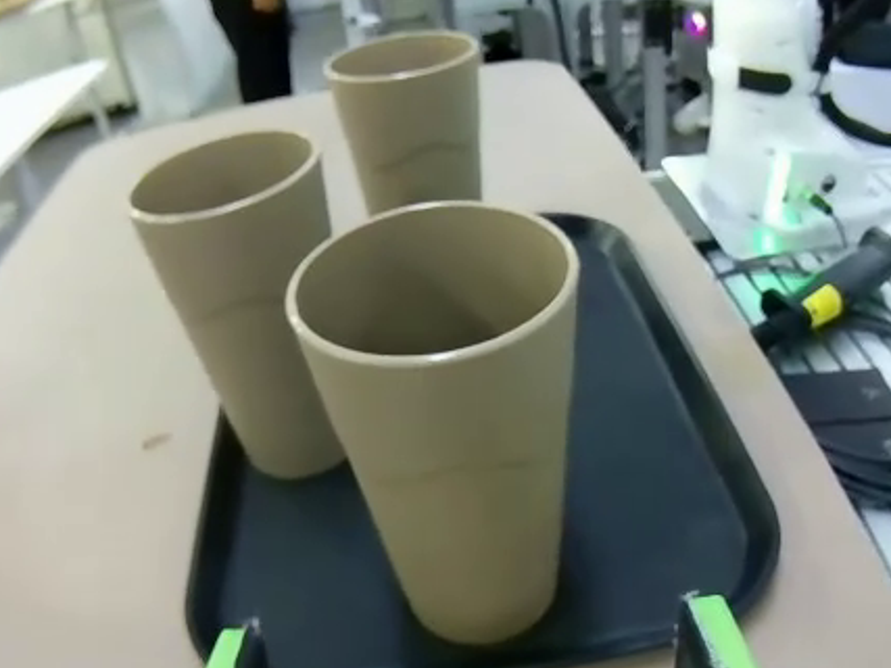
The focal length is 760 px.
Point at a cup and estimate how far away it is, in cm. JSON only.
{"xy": [435, 314], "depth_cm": 27.4}
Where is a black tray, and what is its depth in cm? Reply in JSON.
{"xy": [670, 512], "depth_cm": 33.4}
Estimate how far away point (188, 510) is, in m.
0.38
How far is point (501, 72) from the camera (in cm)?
83.5
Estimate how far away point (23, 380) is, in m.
0.50
